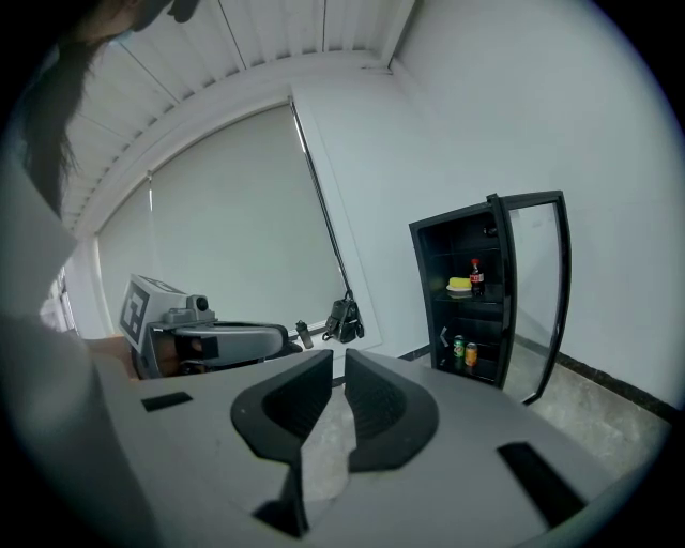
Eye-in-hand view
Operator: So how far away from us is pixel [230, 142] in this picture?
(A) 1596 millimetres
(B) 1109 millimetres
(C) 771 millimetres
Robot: B
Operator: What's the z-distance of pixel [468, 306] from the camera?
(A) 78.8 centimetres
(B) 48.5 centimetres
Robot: A
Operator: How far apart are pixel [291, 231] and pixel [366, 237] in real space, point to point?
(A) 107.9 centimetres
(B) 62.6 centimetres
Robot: B
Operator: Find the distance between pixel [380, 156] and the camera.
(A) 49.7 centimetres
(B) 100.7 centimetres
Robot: B
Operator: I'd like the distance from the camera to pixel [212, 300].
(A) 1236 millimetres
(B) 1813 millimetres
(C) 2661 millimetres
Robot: A
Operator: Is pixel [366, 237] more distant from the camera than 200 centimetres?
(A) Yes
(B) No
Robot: B
